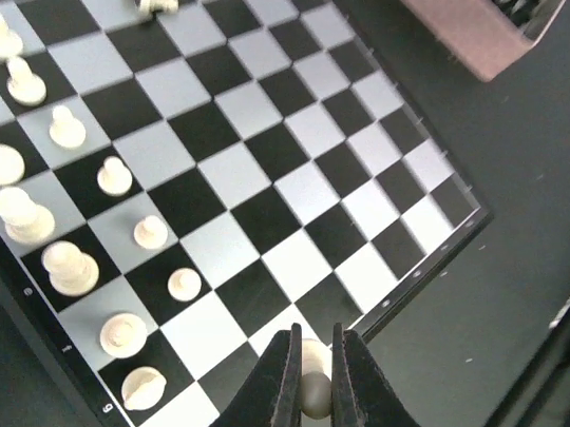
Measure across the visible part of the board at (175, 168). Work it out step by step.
True size ≈ 26.7 cm
Edges: (7, 284), (362, 41)
Apparent size = sqrt((362 - 7)^2 + (284 - 41)^2) = 430 px
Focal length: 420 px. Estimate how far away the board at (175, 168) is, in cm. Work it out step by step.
Distance from the camera = focal length * true size / apparent size = 420 * 26.7 / 430 = 26.1 cm
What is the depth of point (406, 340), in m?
0.268
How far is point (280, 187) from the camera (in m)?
0.248
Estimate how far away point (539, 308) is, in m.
0.325
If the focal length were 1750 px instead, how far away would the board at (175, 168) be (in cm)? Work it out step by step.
Distance from the camera = focal length * true size / apparent size = 1750 * 26.7 / 430 = 108.7 cm
